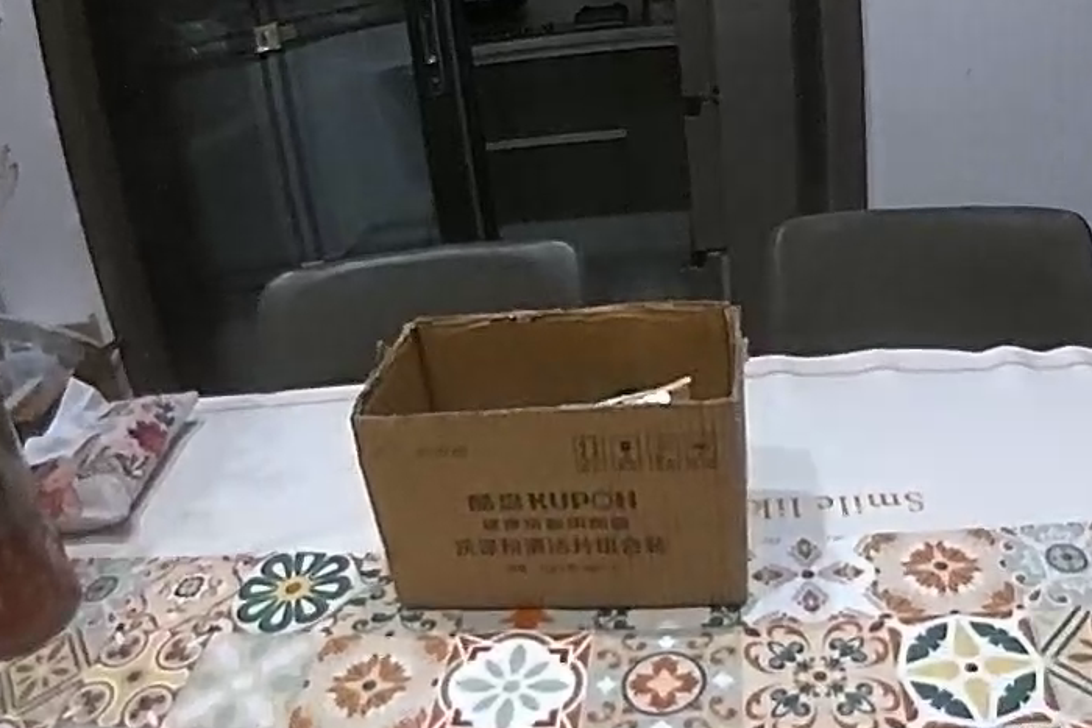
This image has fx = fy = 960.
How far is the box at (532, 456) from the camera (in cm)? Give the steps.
True span ≈ 23.5 cm
Edges: (360, 460), (745, 453)
Span in pixels = sqrt((745 - 360)^2 + (460 - 453)^2) = 385 px
Distance = focal length * true span / span in pixels = 960 * 23.5 / 385 = 58.6 cm
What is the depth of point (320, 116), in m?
1.728
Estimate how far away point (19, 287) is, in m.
1.799
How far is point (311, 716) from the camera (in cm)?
56.1
